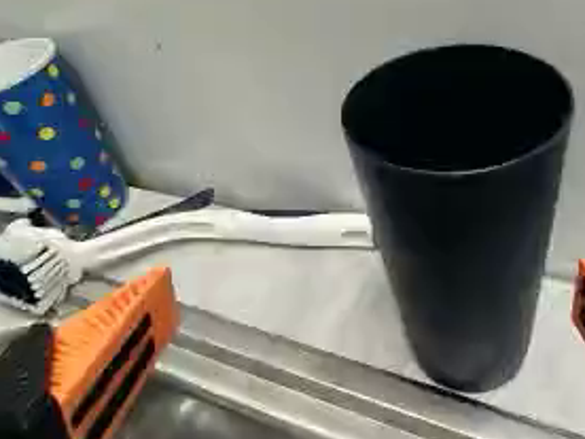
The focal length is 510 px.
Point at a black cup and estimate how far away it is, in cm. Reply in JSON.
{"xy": [461, 128], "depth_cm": 24.1}
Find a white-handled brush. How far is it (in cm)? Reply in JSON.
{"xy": [32, 266], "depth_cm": 34.4}
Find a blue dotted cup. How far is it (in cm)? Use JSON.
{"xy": [13, 102], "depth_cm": 34.4}
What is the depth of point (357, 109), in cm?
21.0
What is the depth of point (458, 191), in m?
0.170
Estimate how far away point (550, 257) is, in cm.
31.6
